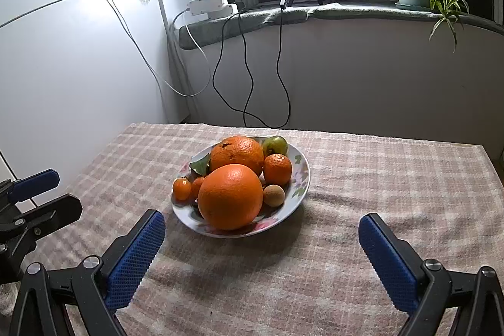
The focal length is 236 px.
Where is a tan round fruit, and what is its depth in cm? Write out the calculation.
Location: (272, 195)
Edge pixels: (274, 184), (274, 207)
Size in pixels = 207 - 184 = 23 px
Actual size ~ 2.6 cm
Distance = focal length * actual size / size in pixels = 236 * 2.6 / 23 = 26.7 cm
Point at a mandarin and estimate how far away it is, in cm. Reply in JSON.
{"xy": [278, 168], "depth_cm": 27.5}
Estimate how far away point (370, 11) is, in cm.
46.6
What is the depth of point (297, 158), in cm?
30.6
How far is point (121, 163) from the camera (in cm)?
41.8
